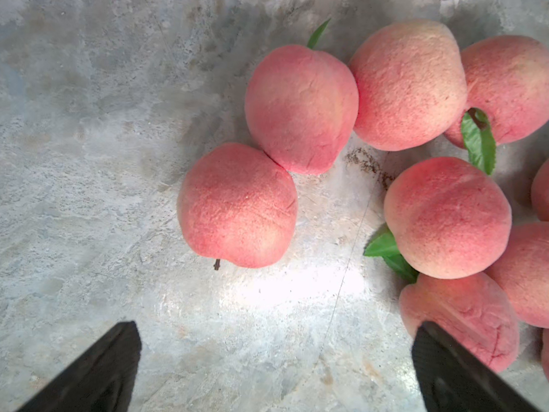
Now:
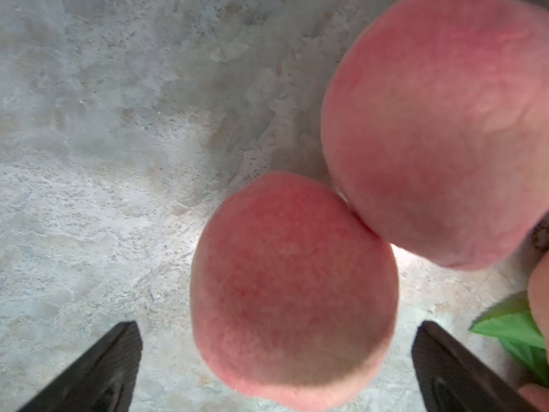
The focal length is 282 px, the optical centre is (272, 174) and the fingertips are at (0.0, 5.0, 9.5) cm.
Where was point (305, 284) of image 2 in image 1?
[241, 177]
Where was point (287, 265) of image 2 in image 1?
[232, 170]
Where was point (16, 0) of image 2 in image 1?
[61, 61]
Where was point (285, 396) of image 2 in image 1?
[236, 243]
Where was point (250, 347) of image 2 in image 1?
[215, 213]
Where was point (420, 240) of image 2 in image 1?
[288, 146]
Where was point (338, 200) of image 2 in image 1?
[256, 148]
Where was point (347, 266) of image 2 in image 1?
[262, 170]
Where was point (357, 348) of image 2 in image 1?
[271, 210]
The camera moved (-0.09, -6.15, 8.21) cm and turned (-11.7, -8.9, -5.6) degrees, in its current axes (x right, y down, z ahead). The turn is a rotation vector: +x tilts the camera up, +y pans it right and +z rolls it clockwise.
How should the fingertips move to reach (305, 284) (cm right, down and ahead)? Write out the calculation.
In image 1: (241, 177)
Lens distortion: small
Without the rotation = (241, 177) rotated by (11.7, 8.9, 5.6) degrees = (288, 118)
Disparity in y = 118 - 284 = -166 px
Pixels from centre = 118 - 174 = -56 px
Depth = (focal length * move down - pixels from centre * move ahead) / disparity = (282 * (-6.15) - (-56) * 8.21) / (-166) = (-1734.3 - (-459.76)) / (-166) = -1274.54 / (-166) = 7.7 cm
Right of the camera ~ 0.9 cm
Down from the camera ~ 2.8 cm
From the fingertips = (right, down, depth) - fingertips = (0.9, 2.8, 7.7) - (0.0, 5.0, 9.5) = (0.9, -2.2, -1.8) cm
If I closed now, would that point be between the fingertips? no
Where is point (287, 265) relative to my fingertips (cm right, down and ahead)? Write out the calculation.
In image 1: (232, 170)
Lens distortion: small
Without the rotation = (232, 170) rotated by (11.7, 8.9, 5.6) degrees = (279, 110)
Disparity in y = 110 - 265 = -155 px
Pixels from centre = 110 - 174 = -64 px
Depth = (focal length * move down - pixels from centre * move ahead) / disparity = (282 * (-6.15) - (-64) * 8.21) / (-155) = (-1734.3 - (-525.44)) / (-155) = -1208.86 / (-155) = 7.8 cm
Right of the camera ~ 0.4 cm
Down from the camera ~ 2.3 cm
From the fingertips = (right, down, depth) - fingertips = (0.4, 2.3, 7.8) - (0.0, 5.0, 9.5) = (0.4, -2.7, -1.7) cm
If I closed now, would that point be between the fingertips? no
